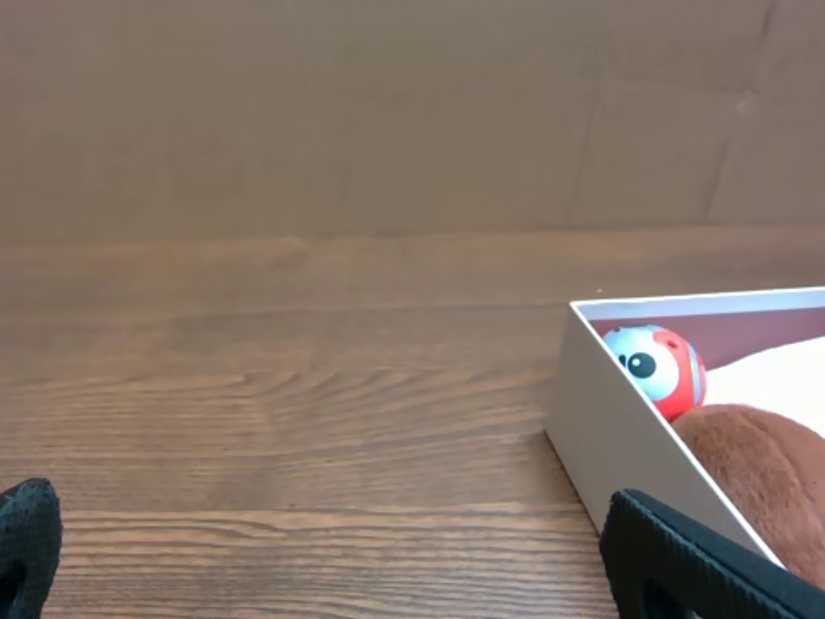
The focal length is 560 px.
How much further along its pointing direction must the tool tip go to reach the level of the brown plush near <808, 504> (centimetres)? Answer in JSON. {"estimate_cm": 7.4}
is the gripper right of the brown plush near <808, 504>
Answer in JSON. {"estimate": false}
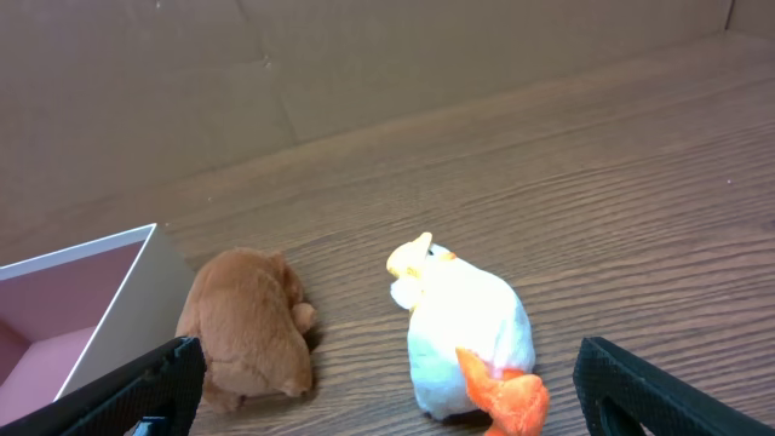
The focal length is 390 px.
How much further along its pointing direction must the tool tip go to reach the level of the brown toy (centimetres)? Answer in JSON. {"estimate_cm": 12.6}
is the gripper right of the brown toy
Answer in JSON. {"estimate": true}
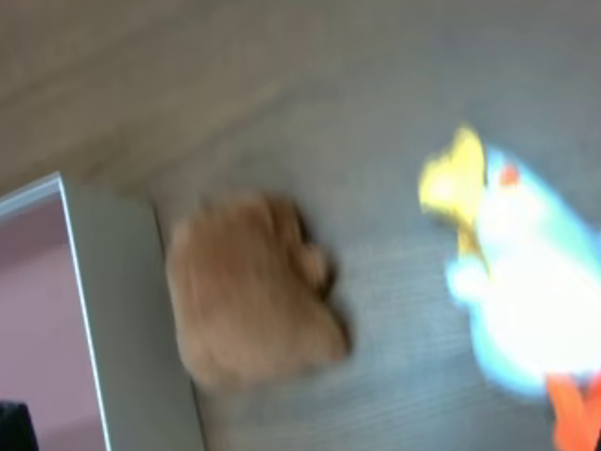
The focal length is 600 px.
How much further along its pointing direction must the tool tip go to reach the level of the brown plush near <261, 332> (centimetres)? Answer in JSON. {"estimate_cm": 17.8}
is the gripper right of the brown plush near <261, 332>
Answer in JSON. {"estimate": true}
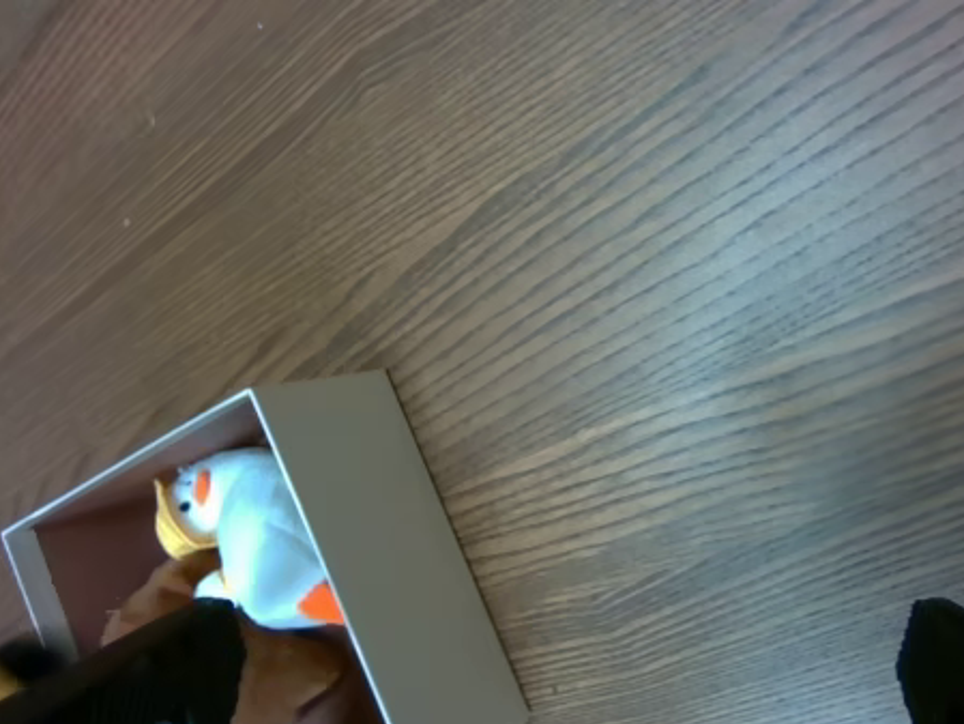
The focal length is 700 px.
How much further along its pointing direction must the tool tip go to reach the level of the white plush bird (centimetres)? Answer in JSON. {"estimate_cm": 20.7}
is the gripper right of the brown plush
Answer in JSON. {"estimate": true}
